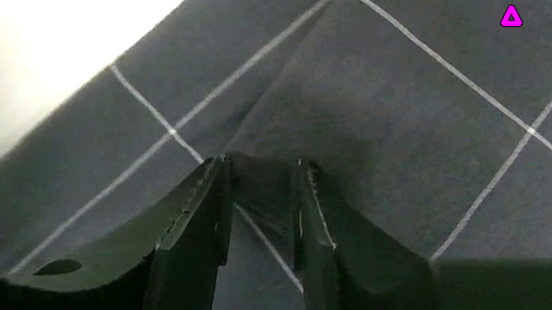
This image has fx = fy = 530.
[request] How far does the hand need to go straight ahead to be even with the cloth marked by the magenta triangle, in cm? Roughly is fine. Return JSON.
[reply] {"value_cm": 3}
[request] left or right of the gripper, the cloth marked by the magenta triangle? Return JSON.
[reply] {"value": "right"}
